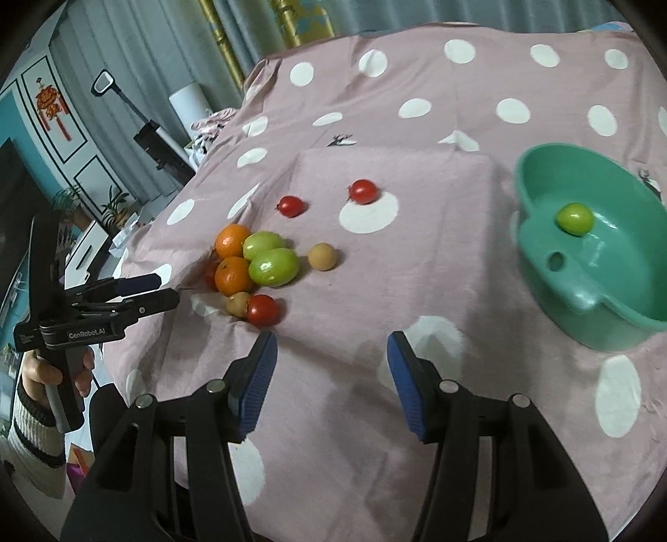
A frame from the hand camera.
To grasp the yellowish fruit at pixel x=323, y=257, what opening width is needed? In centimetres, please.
2.8 cm
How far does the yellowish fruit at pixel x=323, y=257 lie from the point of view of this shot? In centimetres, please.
23.5 cm
